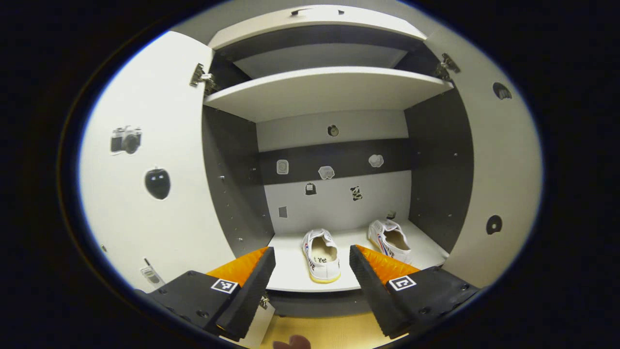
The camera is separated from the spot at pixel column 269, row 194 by 19.2 in.
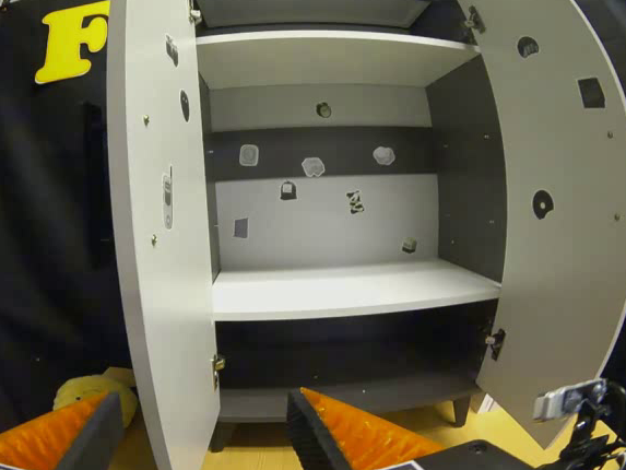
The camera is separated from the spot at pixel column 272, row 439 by 21.2 in.
